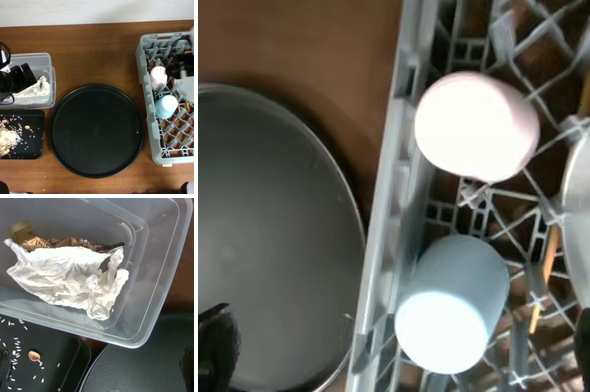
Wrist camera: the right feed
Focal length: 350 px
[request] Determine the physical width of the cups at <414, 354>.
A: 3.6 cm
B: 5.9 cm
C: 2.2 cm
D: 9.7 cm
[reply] B
